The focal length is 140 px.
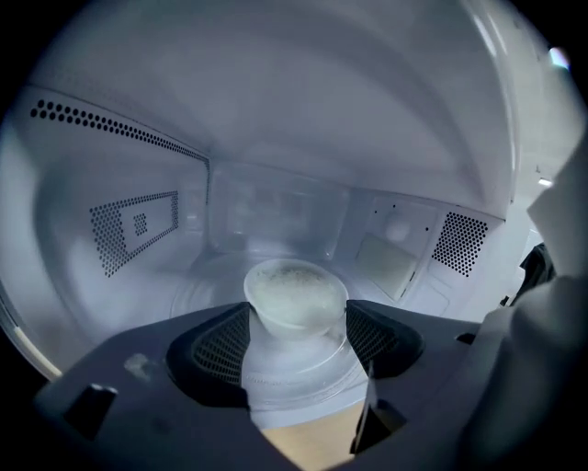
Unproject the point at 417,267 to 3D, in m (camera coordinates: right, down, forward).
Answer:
(0.149, 0.040, 0.136)

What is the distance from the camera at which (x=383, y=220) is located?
0.193 meters

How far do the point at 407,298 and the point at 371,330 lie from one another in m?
0.138

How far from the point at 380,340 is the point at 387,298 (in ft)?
0.517

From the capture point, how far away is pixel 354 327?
73mm

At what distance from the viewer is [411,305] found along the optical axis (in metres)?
0.133

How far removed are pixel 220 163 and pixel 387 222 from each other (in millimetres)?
284

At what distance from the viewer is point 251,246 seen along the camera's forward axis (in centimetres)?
26.1

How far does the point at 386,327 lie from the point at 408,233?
155 mm

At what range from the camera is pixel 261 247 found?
26.7 centimetres

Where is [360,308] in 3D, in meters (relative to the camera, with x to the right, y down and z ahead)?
(0.037, 0.042, 0.070)

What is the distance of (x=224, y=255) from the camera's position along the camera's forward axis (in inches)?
9.33

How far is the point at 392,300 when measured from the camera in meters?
0.161

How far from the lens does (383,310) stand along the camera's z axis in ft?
0.196

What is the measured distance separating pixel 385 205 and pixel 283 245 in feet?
0.647

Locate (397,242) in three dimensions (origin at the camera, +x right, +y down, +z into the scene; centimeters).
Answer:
(14.1, 1.1, 16.8)

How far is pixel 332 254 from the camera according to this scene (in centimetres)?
30.9

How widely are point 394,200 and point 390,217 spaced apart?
26 mm

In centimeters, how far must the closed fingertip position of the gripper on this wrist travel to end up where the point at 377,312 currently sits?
6.2
